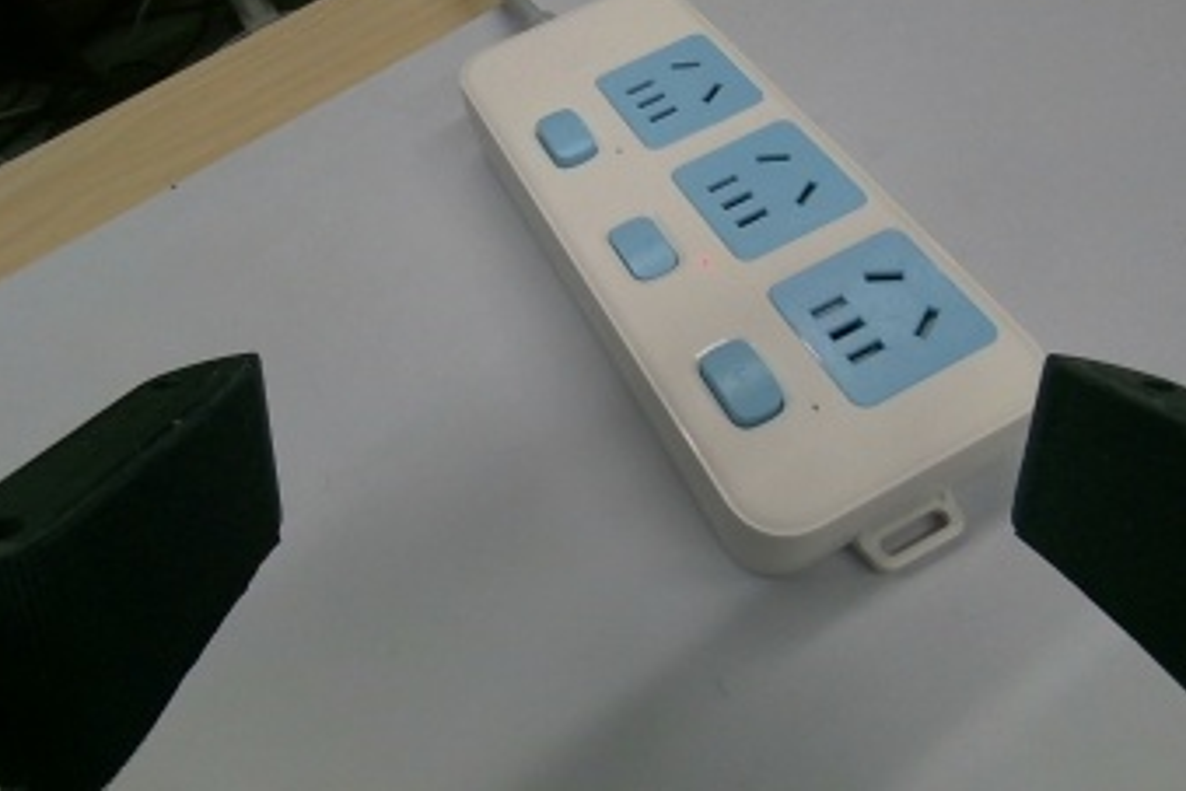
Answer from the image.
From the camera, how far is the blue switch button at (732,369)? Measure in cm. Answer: Approximately 15.5 cm.
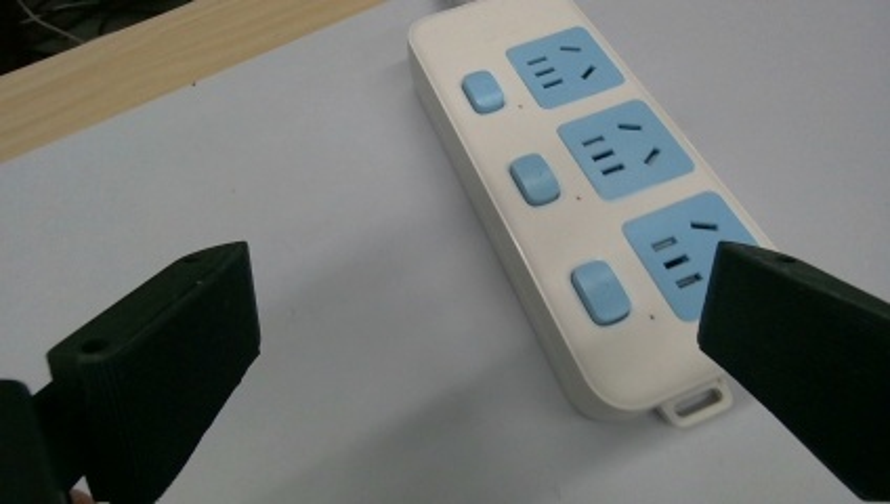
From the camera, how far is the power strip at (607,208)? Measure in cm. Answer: Approximately 14.4 cm.
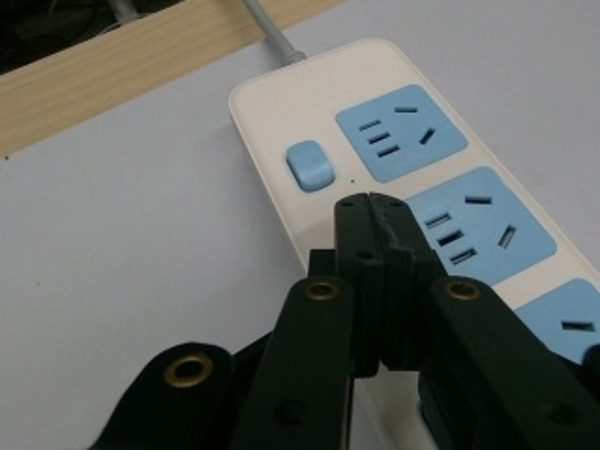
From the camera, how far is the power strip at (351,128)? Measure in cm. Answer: Approximately 13.9 cm.
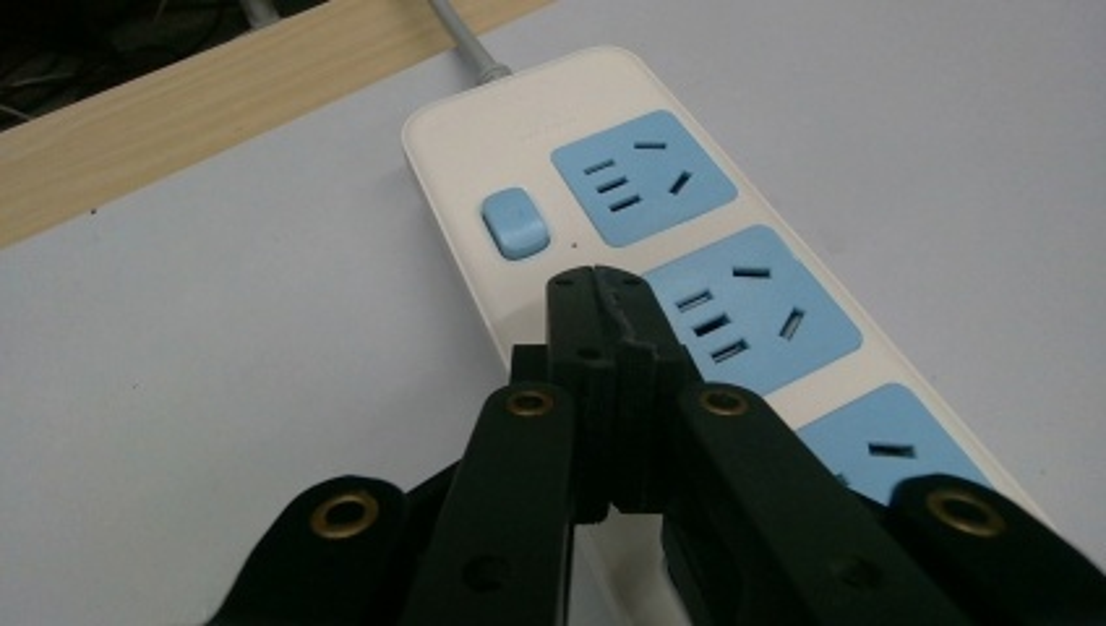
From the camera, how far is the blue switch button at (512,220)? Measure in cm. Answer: Approximately 12.9 cm.
